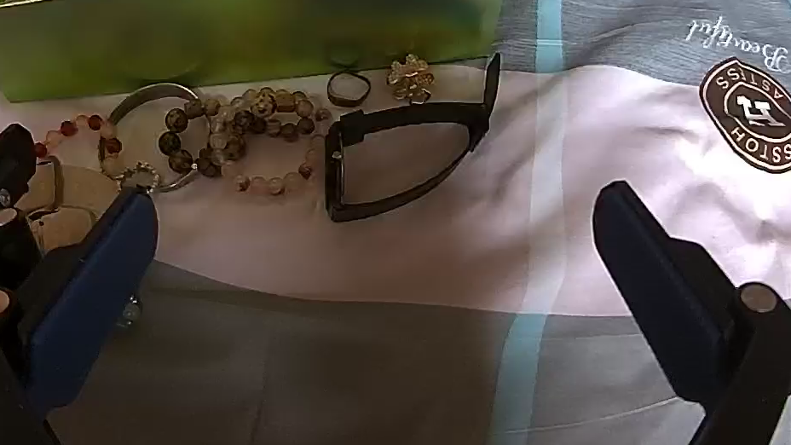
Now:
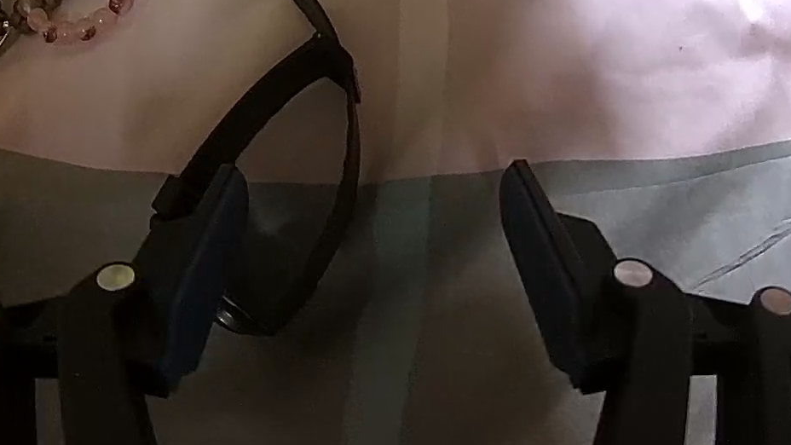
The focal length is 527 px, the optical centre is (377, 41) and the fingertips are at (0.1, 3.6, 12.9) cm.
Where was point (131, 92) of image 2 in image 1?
[323, 248]
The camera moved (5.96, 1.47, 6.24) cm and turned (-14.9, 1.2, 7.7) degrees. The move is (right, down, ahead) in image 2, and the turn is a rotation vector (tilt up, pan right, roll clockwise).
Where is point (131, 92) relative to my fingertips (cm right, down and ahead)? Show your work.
Same point in image 1: (323, 248)
Lens distortion: too large to triangulate
Depth ≈ 15.7 cm
Right of the camera ≈ -8.0 cm
Down from the camera ≈ 1.7 cm
From the fingertips = (right, down, depth) - fingertips = (-8.0, 1.7, 15.7) - (0.1, 3.6, 12.9) = (-8.1, -1.9, 2.8) cm
Between the fingers? no
